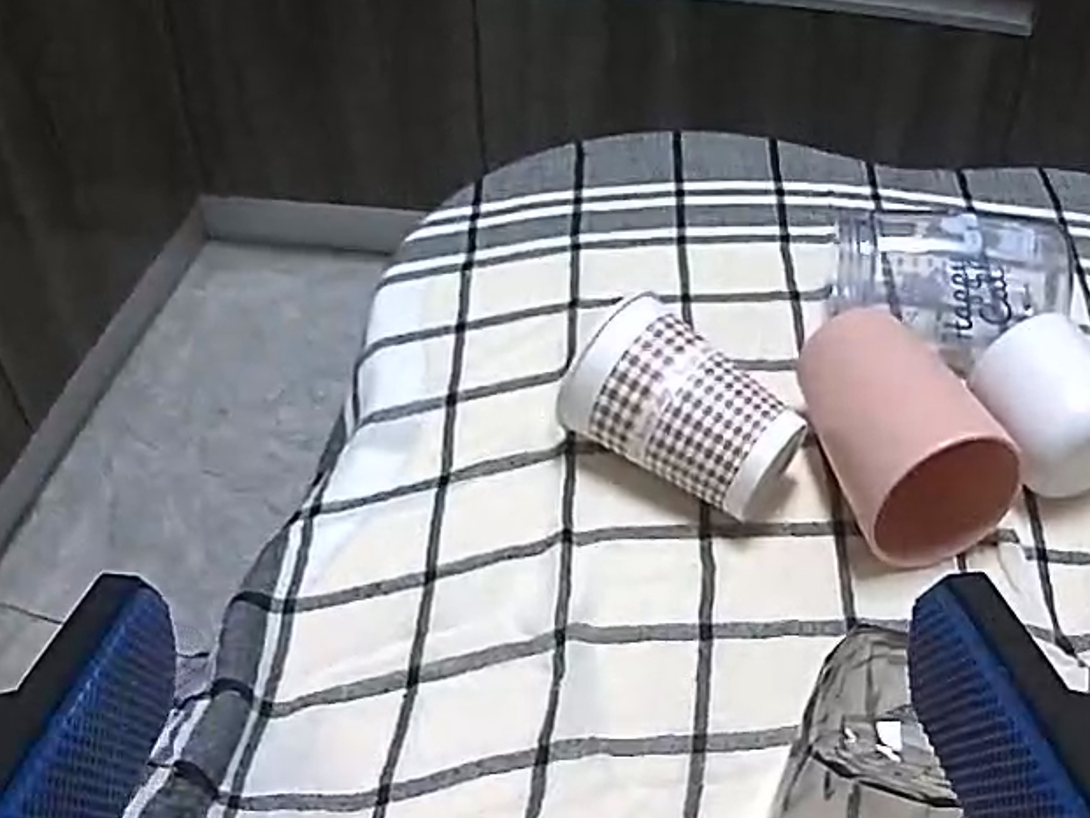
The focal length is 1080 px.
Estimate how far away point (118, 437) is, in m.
1.16
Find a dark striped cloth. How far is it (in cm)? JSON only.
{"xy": [450, 815], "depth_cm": 35.3}
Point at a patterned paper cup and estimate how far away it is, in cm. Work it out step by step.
Pixel: (655, 395)
Edges: (585, 347), (778, 471)
Size in the image = √((778 - 585)² + (471 - 347)²) = 229 px
Physical size ≈ 9.6 cm
Distance = focal length · physical size / size in the image = 1080 · 9.6 / 229 = 45.3 cm
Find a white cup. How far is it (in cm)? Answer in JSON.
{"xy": [1045, 380], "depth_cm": 44.1}
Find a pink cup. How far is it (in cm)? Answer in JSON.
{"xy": [938, 506], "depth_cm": 44.2}
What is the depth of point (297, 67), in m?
1.22
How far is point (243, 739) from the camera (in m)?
0.36
